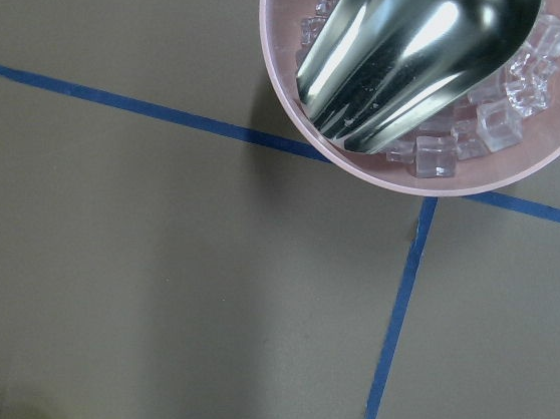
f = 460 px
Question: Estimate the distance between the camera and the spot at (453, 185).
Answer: 10.5 inches

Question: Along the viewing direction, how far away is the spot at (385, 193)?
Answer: 13.8 inches

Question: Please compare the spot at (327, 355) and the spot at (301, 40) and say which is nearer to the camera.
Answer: the spot at (301, 40)

